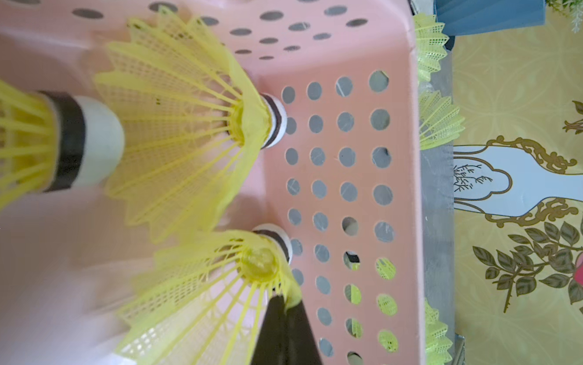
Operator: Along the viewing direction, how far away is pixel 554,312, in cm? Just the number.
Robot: 56.7
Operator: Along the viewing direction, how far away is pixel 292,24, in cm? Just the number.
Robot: 9.9
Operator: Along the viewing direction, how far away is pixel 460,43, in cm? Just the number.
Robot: 58.5
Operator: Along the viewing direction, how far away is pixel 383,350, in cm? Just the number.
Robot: 14.3
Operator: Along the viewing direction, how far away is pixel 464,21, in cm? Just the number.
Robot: 38.1
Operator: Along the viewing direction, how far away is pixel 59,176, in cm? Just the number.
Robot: 7.3
